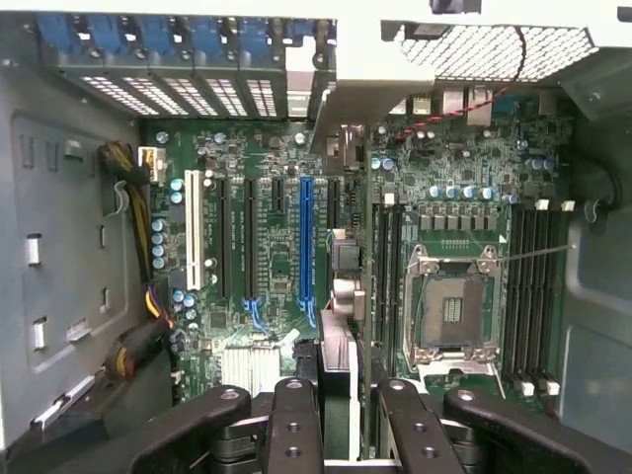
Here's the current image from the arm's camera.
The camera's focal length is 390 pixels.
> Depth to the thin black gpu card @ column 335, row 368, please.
Close to 11.8cm.
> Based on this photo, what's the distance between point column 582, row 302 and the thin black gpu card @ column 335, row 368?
My estimate is 26.5cm.
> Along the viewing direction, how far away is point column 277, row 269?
It's 29.7cm away.
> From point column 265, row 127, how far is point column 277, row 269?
10.6cm
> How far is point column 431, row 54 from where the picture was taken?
It's about 21.3cm away.
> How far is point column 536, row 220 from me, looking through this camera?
About 30.1cm.
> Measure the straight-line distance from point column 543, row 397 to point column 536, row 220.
Approximately 14.2cm.
